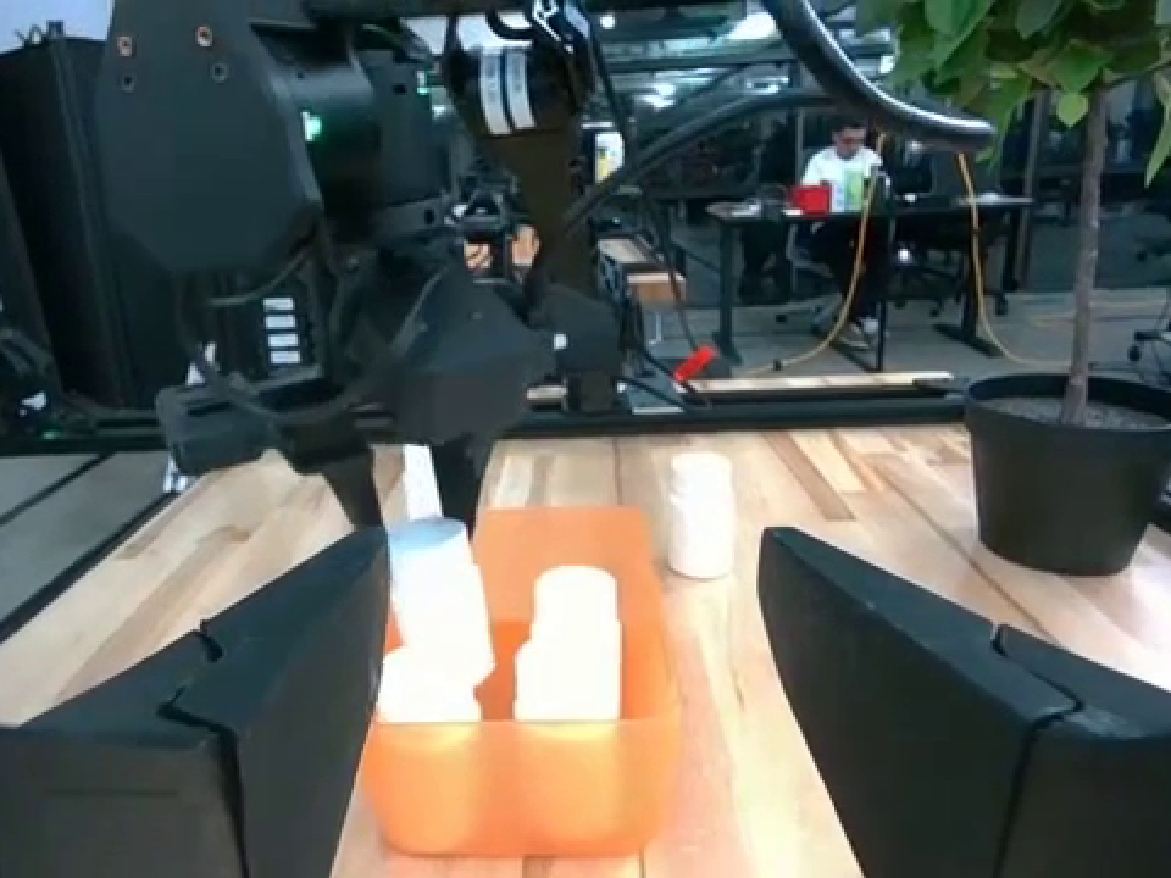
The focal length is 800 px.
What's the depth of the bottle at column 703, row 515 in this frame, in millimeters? Around 483 mm.
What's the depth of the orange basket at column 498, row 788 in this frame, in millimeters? Around 286 mm.
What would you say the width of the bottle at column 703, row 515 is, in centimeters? Around 4.0 cm.
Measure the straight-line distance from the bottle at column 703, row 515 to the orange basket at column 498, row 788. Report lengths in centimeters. Around 24.4 cm.
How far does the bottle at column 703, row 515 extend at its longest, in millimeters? Around 79 mm.
